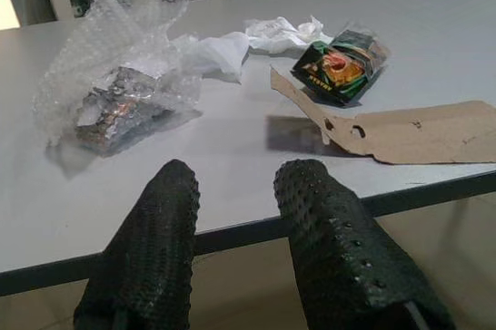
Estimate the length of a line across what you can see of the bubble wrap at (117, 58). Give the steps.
True span: about 10.2 cm
Opposite edges: (68, 38), (199, 92)
Span in the image = sqrt((199 - 68)^2 + (92 - 38)^2) = 142 px
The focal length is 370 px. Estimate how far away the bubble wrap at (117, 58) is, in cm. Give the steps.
Depth = focal length * true span / span in the image = 370 * 10.2 / 142 = 26.6 cm
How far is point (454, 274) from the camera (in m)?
0.846
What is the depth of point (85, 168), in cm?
24.2
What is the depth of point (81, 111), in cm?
25.8
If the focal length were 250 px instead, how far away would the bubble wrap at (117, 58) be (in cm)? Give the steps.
Depth = focal length * true span / span in the image = 250 * 10.2 / 142 = 18.0 cm
